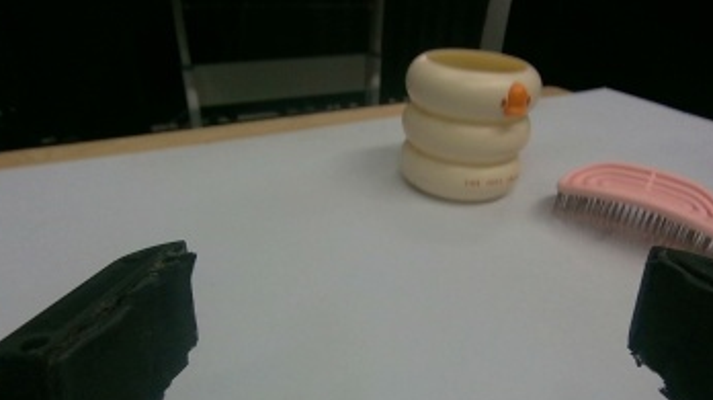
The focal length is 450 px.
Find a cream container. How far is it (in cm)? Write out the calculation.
Pixel: (468, 126)
Endpoints: (402, 119), (528, 132)
Size in pixels = √((528 - 402)² + (132 - 119)²) = 127 px
True size ≈ 9.7 cm
Depth = focal length · true size / size in pixels = 450 · 9.7 / 127 = 34.4 cm
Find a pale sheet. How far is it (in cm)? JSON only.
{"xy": [347, 275], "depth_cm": 27.5}
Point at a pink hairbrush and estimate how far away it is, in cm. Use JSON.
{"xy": [656, 204], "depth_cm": 30.4}
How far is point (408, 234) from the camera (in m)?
0.316
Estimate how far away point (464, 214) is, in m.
0.344
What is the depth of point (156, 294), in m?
0.075
